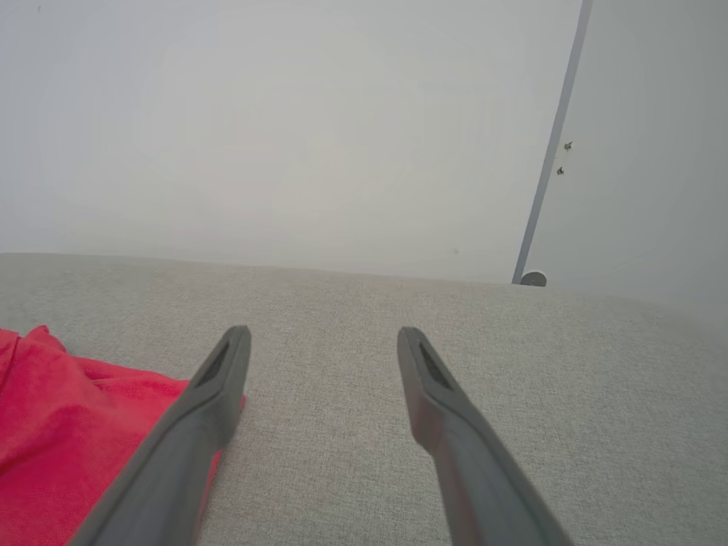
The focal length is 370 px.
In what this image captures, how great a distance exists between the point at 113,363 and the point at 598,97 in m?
0.687

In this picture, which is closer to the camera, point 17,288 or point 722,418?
point 722,418

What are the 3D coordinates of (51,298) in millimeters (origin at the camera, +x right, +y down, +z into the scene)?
(-379, 31, 408)

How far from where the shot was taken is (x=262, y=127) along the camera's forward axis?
1.899 feet

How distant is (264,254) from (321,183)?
0.181m

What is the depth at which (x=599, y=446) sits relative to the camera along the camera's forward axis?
0.274m

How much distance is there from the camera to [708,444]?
0.282 meters

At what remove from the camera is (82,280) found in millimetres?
446

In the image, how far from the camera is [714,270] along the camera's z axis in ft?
2.121

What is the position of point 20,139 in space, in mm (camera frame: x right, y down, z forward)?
(-648, -255, 620)

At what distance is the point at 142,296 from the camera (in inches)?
16.08

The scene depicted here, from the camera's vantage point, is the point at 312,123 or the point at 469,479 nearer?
the point at 469,479

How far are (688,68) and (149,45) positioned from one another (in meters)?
0.753

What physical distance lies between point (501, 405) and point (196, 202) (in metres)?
0.591

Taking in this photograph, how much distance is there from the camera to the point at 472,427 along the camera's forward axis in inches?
3.03

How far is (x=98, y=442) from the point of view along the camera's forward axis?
0.685ft

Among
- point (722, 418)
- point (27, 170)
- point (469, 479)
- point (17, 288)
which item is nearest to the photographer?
point (469, 479)
